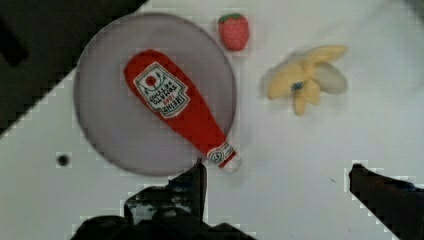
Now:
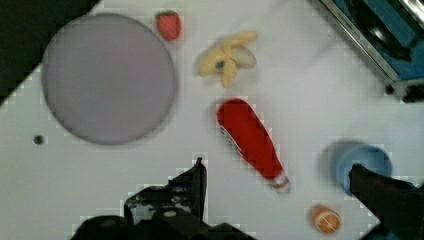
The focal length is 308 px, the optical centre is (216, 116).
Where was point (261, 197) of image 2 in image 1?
hidden
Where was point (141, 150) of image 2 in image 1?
[40, 117]
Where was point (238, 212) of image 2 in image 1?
hidden
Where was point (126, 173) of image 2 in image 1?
[17, 146]
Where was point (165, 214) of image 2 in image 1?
on the gripper
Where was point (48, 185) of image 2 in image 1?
out of view
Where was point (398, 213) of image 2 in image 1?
on the gripper
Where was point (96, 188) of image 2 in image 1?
out of view
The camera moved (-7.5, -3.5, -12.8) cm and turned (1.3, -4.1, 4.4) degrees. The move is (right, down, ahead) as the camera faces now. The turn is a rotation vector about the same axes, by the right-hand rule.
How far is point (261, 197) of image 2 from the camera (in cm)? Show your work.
In image 1: hidden, so can't triangulate
Depth ~ 58.1 cm
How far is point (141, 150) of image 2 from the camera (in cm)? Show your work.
In image 1: (40, 117)
Lens distortion: small
With the camera's turn undone = (40, 117) rotated by (-1.3, 4.1, -4.4) degrees = (69, 136)
Disparity in x = 69 - 141 = -72 px
Pixels from centre = 69 - 216 = -147 px
Depth = (focal length * move right - pixels from centre * move ahead) / disparity = (308 * (-7.5) - (-147) * (-12.8)) / (-72) = (-2310 - 1881.6) / (-72) = -4191.6 / (-72) = 58.2 cm
